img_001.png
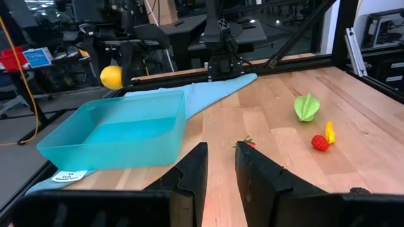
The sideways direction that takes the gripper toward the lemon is left.
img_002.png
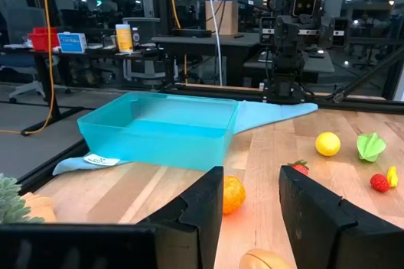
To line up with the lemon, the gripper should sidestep right.
